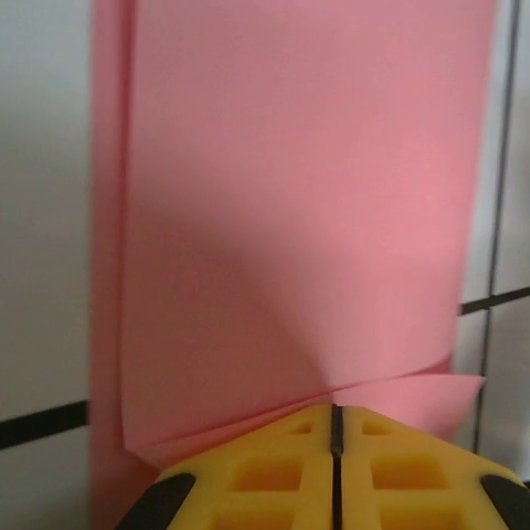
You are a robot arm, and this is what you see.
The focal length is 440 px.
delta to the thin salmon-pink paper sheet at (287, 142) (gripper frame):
10 mm to the left, 57 mm up, 14 mm forward
